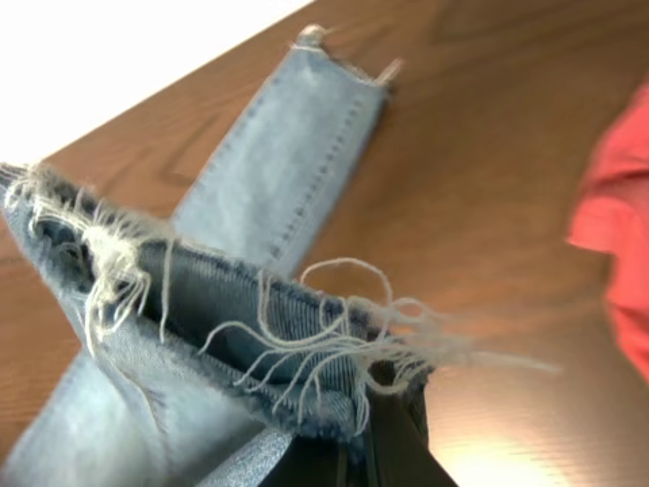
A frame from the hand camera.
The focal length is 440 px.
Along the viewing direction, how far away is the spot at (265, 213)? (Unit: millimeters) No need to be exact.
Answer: 442 millimetres
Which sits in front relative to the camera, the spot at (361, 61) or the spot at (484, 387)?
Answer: The spot at (484, 387)
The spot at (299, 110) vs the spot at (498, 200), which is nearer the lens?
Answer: The spot at (498, 200)
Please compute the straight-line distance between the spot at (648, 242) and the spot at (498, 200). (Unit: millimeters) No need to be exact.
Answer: 106 millimetres
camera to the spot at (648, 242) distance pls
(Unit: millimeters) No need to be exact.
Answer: 260 millimetres
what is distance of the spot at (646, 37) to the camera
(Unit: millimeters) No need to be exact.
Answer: 293 millimetres
